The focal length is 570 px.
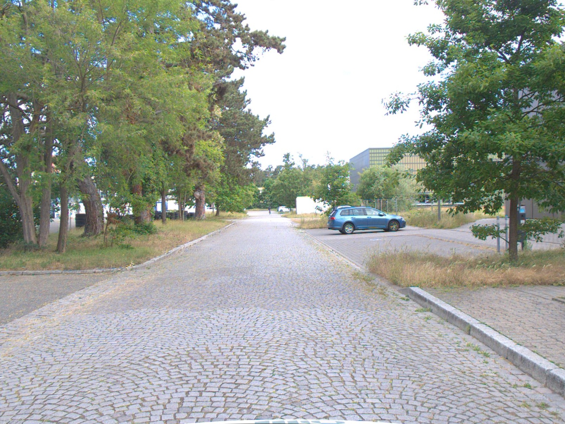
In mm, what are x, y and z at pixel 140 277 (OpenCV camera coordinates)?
(-3496, 1540, 13955)

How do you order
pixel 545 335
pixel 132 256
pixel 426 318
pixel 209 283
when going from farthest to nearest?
1. pixel 132 256
2. pixel 209 283
3. pixel 426 318
4. pixel 545 335

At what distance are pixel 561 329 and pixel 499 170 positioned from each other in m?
5.57

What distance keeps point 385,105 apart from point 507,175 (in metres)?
3.09

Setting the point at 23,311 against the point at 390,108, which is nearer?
the point at 23,311

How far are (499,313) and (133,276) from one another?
944 centimetres

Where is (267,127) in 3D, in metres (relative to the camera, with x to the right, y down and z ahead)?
(-1.42, -7.61, 54.05)

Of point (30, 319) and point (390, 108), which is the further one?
point (390, 108)

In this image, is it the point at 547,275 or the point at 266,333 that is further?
the point at 547,275

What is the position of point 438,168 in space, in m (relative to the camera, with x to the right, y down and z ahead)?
(3.58, -0.96, 13.20)

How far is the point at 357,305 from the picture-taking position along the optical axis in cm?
901

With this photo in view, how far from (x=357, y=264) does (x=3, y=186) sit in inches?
497

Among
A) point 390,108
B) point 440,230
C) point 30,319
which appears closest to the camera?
point 30,319

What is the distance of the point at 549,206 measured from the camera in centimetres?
1115

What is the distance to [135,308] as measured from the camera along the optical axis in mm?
8954

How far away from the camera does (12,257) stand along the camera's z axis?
15.9 m

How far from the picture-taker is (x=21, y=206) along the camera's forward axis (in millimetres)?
17017

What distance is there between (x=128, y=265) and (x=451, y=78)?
965 cm

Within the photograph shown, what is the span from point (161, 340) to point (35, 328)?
2.28 meters

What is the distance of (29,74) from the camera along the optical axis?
12.8 metres

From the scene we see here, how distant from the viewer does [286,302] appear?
9318mm

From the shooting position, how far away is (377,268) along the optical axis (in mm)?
12962

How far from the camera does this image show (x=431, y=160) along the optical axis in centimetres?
1340
